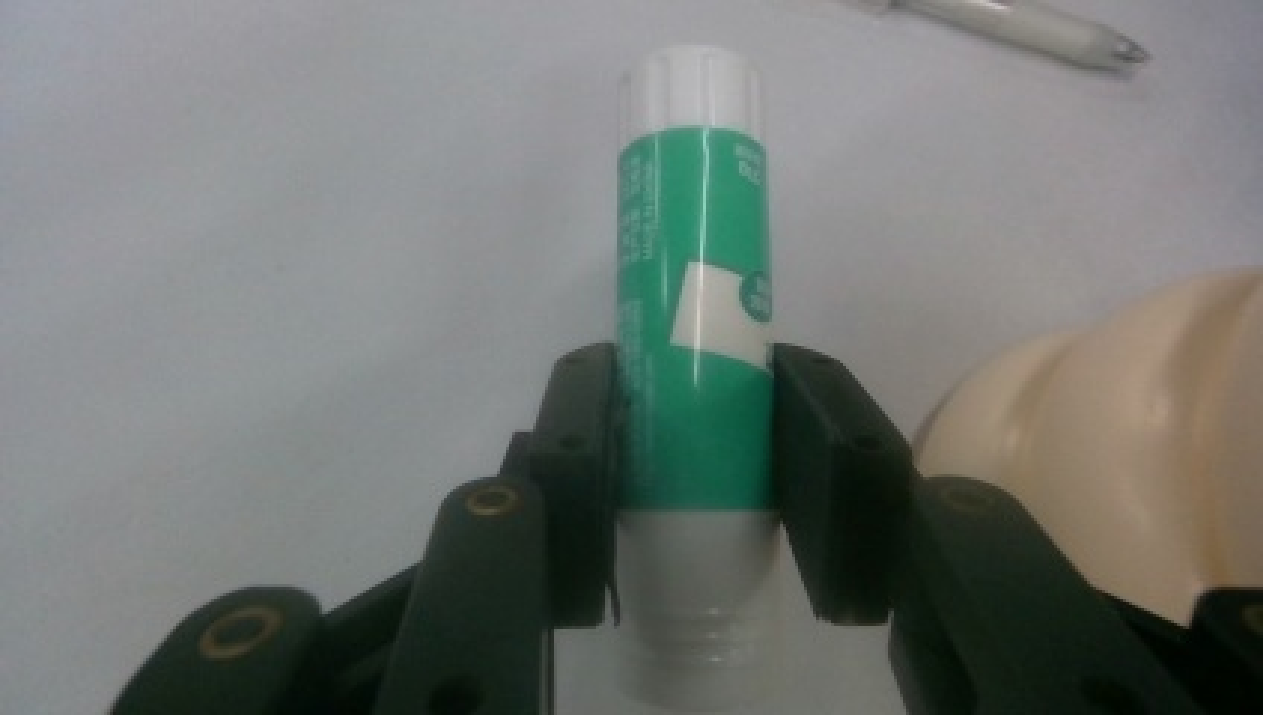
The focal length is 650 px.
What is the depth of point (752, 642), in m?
0.076
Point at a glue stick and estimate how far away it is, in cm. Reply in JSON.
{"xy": [698, 522], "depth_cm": 7.6}
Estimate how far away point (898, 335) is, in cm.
16.4
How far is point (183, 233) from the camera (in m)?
0.133
